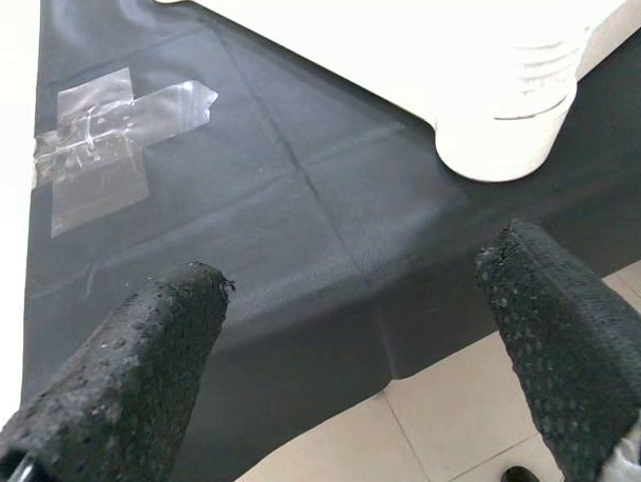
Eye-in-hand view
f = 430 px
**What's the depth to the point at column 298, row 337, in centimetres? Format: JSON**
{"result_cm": 18.4}

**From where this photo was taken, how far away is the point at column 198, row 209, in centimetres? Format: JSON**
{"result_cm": 22.1}

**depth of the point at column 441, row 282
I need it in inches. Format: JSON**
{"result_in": 7.5}

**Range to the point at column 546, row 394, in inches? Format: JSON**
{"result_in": 3.0}

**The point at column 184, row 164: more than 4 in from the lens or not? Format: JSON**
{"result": true}

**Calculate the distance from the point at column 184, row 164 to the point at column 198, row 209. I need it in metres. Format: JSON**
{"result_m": 0.038}

